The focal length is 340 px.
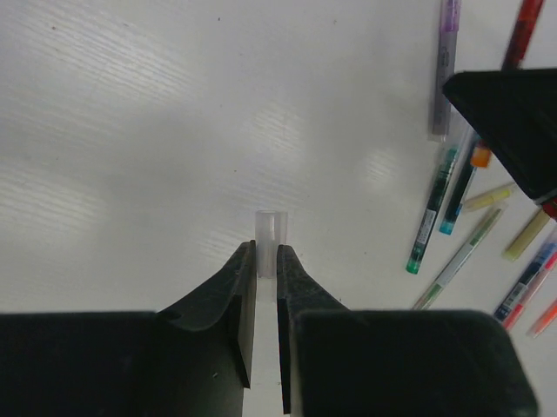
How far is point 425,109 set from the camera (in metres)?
0.265

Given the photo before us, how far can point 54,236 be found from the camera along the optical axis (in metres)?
0.200

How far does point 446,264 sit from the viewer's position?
12.53 inches

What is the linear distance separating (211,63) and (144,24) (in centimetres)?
4.1

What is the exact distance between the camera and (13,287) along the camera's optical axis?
0.200 meters

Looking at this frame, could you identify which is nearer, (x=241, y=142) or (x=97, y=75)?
(x=97, y=75)

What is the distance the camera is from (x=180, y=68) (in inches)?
7.85

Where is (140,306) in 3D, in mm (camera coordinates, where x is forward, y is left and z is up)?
(229, 95, -63)

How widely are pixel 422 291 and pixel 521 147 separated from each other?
185 mm

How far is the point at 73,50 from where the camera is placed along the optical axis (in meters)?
0.180

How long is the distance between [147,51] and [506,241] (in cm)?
35.8

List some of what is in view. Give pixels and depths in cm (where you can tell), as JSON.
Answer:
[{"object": "clear cap", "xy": [270, 228]}, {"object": "table", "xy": [130, 130], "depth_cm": 19.9}]

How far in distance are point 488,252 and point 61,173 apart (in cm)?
36.5

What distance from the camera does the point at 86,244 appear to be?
0.208 m

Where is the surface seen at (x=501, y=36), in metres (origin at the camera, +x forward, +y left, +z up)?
(0.270, -0.177, 0.143)

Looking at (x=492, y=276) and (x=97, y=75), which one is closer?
(x=97, y=75)

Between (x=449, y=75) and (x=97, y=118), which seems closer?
(x=97, y=118)

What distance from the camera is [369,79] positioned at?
0.794ft
